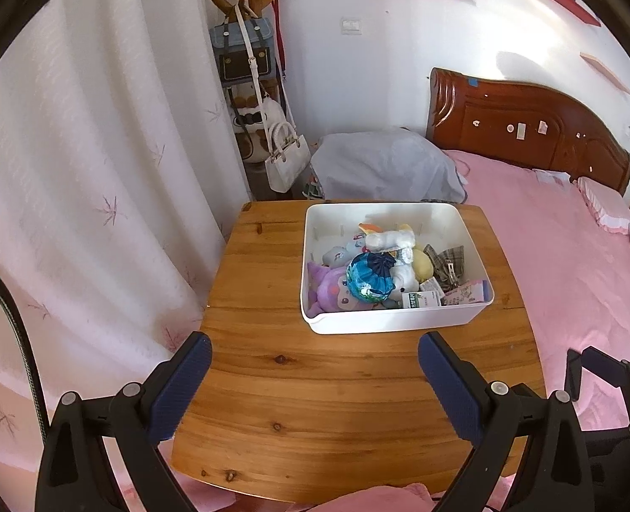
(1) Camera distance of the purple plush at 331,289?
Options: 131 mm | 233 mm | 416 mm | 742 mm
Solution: 416 mm
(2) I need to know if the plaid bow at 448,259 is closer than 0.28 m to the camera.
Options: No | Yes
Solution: No
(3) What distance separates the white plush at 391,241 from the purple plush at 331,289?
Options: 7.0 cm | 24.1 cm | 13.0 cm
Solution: 13.0 cm
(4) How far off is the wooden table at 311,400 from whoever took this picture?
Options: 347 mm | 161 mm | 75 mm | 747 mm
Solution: 347 mm
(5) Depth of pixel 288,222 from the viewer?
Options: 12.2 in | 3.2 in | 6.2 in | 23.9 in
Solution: 23.9 in
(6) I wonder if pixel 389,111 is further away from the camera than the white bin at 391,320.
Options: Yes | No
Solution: Yes
